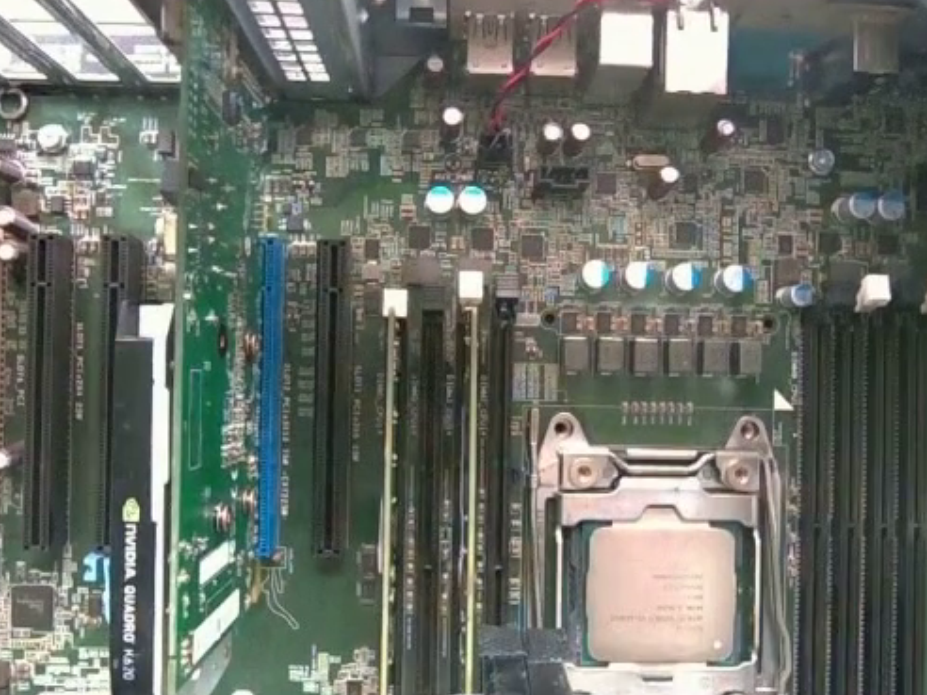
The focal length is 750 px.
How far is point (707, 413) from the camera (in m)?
0.223
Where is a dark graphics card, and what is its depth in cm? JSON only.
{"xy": [140, 533], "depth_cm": 14.8}
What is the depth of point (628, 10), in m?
0.195
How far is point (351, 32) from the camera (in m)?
0.182
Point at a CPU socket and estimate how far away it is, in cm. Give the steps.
Pixel: (666, 590)
Edge pixels: (530, 569), (780, 569)
Size in the image = 780 - 530 = 250 px
Real size ~ 7.4 cm
Distance from the camera = focal length * real size / size in the image = 750 * 7.4 / 250 = 22.2 cm
